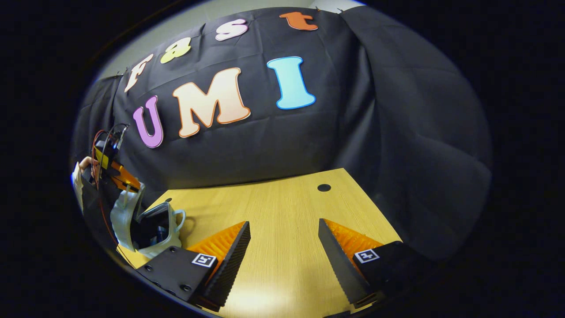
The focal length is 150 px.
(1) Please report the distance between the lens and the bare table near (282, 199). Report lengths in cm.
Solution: 52.6 centimeters
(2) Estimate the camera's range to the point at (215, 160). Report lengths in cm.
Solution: 60.6 centimeters
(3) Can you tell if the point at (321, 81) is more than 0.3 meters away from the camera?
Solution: Yes
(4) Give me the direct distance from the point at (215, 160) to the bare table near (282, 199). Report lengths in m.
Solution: 0.368 meters
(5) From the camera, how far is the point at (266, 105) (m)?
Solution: 0.543 meters
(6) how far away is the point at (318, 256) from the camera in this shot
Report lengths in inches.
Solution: 10.8 inches
